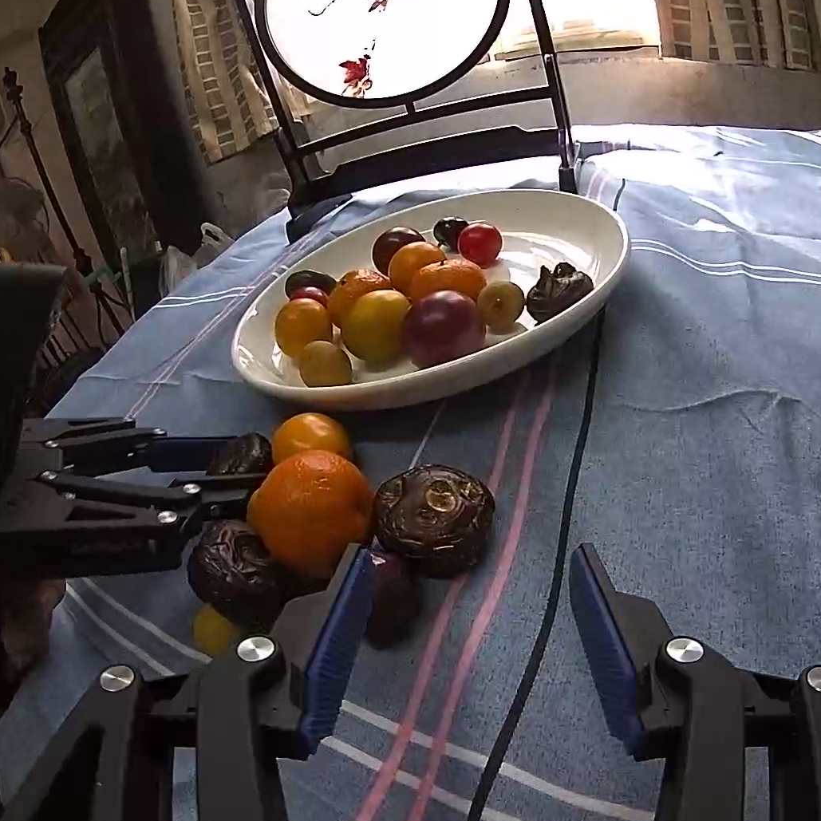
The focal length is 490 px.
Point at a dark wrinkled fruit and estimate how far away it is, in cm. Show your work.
Pixel: (432, 513)
Opposite edges: (374, 506), (489, 532)
Apparent size = √((489 − 374)² + (532 − 506)²) = 118 px
True size ≈ 4.1 cm
Depth = focal length × true size ÷ apparent size = 490 × 4.1 ÷ 118 = 17.0 cm
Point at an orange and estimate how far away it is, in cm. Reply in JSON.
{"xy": [312, 506], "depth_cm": 15.5}
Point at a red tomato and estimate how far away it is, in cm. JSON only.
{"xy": [480, 239], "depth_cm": 31.5}
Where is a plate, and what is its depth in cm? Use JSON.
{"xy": [547, 228], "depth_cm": 32.9}
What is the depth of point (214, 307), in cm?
43.8
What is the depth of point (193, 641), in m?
0.164
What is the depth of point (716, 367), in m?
0.194
